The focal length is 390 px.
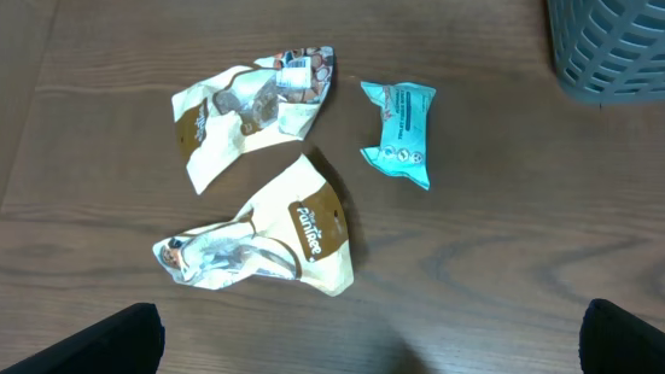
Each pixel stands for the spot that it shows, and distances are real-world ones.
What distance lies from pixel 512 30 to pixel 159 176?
47.2cm

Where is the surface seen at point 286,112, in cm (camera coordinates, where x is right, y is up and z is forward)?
(-5.0, 8.2, 43.4)

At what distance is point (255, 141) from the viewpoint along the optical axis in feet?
1.584

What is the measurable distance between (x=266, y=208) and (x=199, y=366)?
0.630 ft

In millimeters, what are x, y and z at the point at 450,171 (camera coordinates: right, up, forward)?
(131, 17, 430)

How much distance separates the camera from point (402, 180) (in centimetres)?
44.0

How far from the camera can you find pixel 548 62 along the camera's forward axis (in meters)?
0.436

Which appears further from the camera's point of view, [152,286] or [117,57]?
[117,57]

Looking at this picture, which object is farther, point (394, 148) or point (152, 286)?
point (152, 286)

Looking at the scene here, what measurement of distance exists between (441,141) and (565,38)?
0.154 m

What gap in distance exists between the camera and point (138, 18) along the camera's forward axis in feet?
1.939

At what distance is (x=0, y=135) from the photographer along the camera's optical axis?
0.563 metres

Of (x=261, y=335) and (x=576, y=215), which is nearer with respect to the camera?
(x=576, y=215)

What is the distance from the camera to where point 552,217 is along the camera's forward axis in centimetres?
39.5

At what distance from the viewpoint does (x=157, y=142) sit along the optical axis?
52.7 centimetres

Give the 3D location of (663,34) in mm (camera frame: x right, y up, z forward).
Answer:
(236, 109, 269)

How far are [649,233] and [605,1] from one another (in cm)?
23.9

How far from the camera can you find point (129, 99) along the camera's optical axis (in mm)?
556

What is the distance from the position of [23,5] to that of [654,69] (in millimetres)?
799

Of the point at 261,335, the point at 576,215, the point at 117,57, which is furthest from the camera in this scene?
the point at 117,57

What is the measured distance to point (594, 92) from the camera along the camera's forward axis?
387mm

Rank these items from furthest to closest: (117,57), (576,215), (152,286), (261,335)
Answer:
(117,57) > (152,286) > (261,335) > (576,215)

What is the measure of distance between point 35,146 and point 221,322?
1.273 feet
